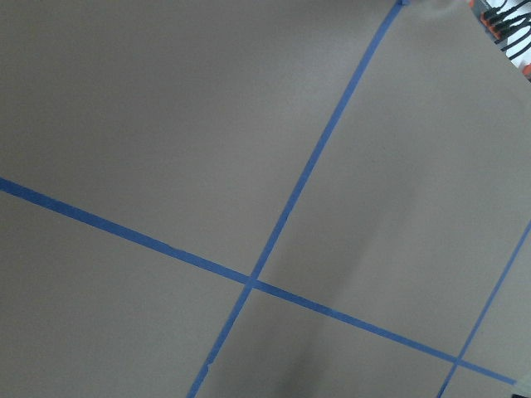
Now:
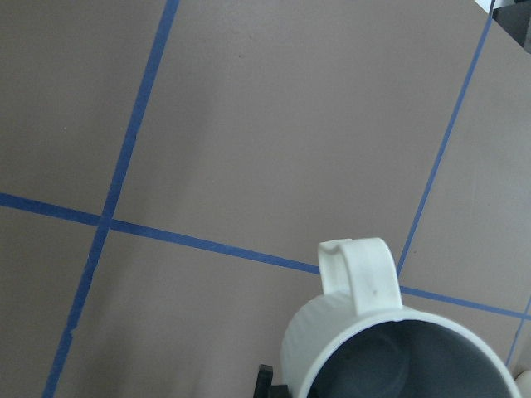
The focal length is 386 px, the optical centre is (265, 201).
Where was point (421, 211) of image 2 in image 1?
[494, 298]
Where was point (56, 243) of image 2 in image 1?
[216, 295]
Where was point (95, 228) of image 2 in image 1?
[243, 285]
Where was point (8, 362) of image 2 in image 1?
[162, 386]
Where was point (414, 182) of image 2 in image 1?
[491, 273]
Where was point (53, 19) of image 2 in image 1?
[251, 128]
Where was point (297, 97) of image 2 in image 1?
[410, 195]
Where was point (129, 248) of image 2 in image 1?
[264, 305]
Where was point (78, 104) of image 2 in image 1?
[254, 191]
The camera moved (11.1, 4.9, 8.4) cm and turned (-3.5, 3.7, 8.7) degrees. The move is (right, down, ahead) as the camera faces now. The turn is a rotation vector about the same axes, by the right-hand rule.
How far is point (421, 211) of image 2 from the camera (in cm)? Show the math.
Same point in image 1: (494, 298)
Lens distortion: small
Corrected for the turn = (494, 298) rotated by (3.5, -3.7, -8.7) degrees = (469, 238)
Shift in x = 469 - 421 = 48 px
Pixels from centre = 469 - 265 = 204 px
Depth = (focal length × move right - pixels from centre × move ahead) / shift = (386 × 11.1 - 204 × 8.4) / 48 = (4284.6 - 1713.6) / 48 = 2571 / 48 = 53.6 cm
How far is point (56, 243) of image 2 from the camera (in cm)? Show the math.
Same point in image 1: (216, 295)
Lens distortion: small
Corrected for the turn = (216, 295) rotated by (3.5, -3.7, -8.7) degrees = (204, 279)
Shift in x = 204 - 56 = 148 px
Pixels from centre = 204 - 265 = -61 px
Depth = (focal length × move right - pixels from centre × move ahead) / shift = (386 × 11.1 - (-61) × 8.4) / 148 = (4284.6 - (-512.4)) / 148 = 4797 / 148 = 32.4 cm
